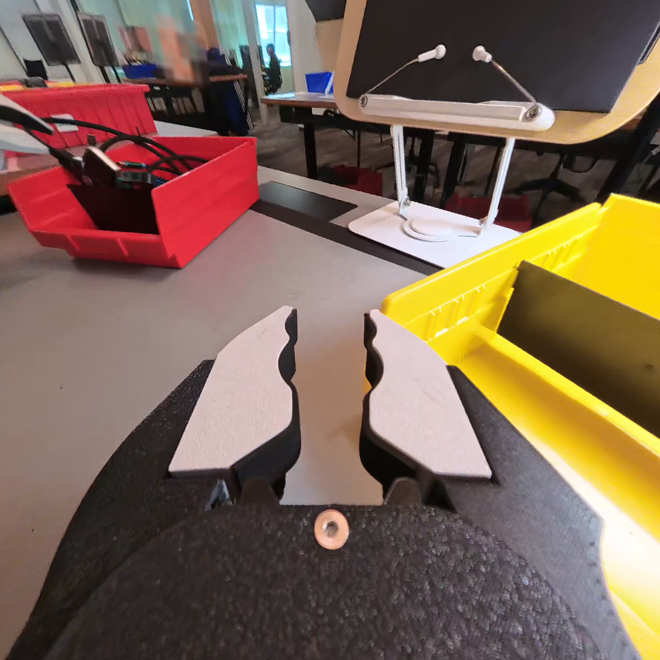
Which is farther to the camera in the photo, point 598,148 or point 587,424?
point 598,148

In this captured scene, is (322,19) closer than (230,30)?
Yes

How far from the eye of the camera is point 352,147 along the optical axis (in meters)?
3.877

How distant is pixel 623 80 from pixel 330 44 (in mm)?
2093

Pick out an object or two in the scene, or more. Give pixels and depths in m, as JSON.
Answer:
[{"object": "yellow bin", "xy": [453, 295], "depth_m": 0.194}, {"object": "white tablet stand", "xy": [435, 228], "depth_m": 0.426}, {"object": "red bin", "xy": [206, 195], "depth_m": 0.403}]

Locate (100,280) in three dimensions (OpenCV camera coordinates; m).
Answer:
(-0.302, -0.065, 0.379)

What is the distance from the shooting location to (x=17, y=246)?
46.0 cm

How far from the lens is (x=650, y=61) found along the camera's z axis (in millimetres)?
216

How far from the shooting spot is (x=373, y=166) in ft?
10.501

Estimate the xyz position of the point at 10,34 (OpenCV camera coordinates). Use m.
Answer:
(-4.201, -3.895, 3.808)

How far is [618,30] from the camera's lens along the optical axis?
0.221 metres

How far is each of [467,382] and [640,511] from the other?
19.0 cm

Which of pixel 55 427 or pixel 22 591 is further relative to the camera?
pixel 55 427

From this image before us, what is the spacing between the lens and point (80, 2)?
384.7cm

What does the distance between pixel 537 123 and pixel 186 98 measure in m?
4.227

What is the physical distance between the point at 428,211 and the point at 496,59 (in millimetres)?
228

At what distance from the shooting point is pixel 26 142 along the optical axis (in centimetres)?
30.5

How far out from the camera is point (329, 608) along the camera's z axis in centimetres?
4.1
